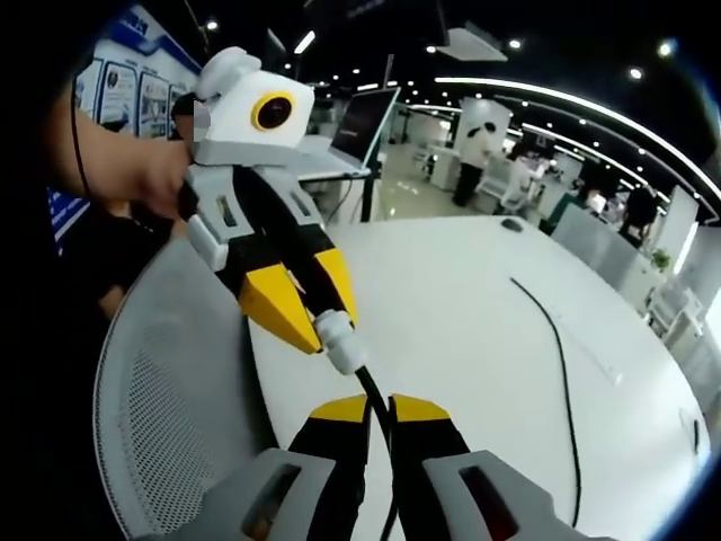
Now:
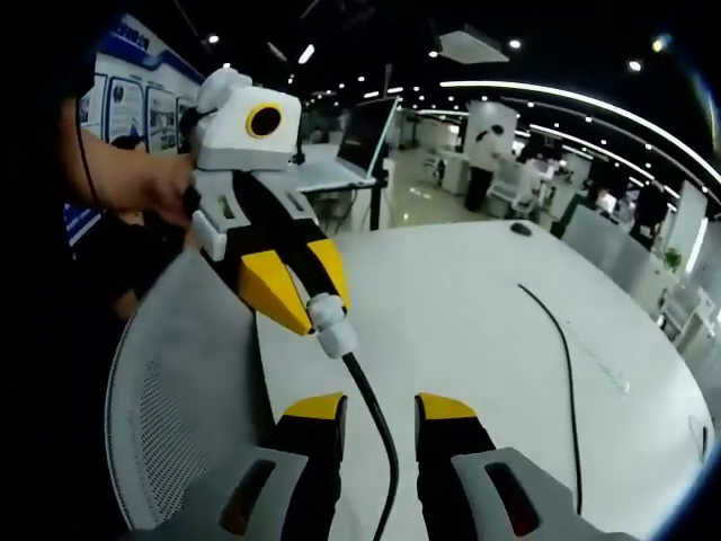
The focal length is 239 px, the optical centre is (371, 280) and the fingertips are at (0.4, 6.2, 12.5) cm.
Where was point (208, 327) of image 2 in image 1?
[198, 322]
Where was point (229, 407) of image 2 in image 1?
[222, 409]
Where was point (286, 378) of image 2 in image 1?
[281, 376]
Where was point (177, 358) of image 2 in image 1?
[166, 357]
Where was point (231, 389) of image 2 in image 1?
[223, 389]
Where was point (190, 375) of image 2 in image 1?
[181, 375]
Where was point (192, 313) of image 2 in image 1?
[179, 308]
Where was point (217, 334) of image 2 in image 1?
[207, 329]
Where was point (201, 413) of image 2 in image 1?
[193, 416]
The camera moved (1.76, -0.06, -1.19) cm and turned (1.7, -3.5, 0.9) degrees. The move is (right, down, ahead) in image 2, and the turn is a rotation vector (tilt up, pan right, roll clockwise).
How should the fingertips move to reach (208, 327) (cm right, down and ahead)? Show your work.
In image 1: (198, 322)
Lens distortion: too large to triangulate
Estimated depth ≈ 26.5 cm
Right of the camera ≈ -22.1 cm
Down from the camera ≈ 6.4 cm
From the fingertips = (right, down, depth) - fingertips = (-22.1, 6.4, 26.5) - (0.4, 6.2, 12.5) = (-22.5, 0.2, 14.0) cm
Between the fingers? no
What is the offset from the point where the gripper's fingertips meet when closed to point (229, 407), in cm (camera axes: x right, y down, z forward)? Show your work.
In image 1: (222, 409)
Lens distortion: large, but it has little effect on this depth
With the camera's turn undone = (222, 409) rotated by (-1.7, 3.5, -0.9) degrees = (241, 416)
Parallax in x = 241 - 229 = 12 px
Pixels from centre = 241 - 371 = -130 px
Depth = (focal length × move right - pixels from centre × move ahead) / parallax = (239 × 1.76 - (-130) × (-1.19)) / 12 = (420.64 - 154.7) / 12 = 265.94 / 12 = 22.2 cm
Right of the camera ≈ -17.3 cm
Down from the camera ≈ 15.5 cm
From the fingertips = (right, down, depth) - fingertips = (-17.3, 15.5, 22.2) - (0.4, 6.2, 12.5) = (-17.7, 9.3, 9.7) cm
Between the fingers? no
